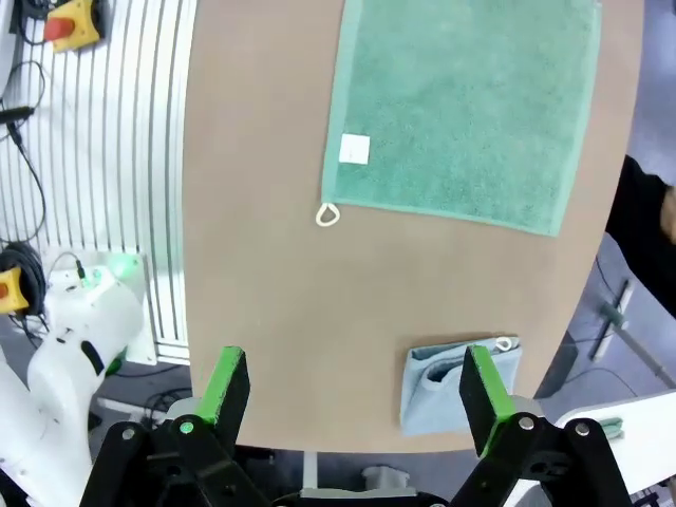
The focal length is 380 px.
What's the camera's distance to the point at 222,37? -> I'd estimate 36.4 centimeters.
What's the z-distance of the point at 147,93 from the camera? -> That's 50.2 centimeters.
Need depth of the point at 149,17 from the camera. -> Approximately 45.3 centimeters.
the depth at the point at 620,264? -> It's roughly 155.9 centimeters from the lens.
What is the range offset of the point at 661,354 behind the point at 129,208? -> The point at 661,354 is 127.1 centimeters farther back.
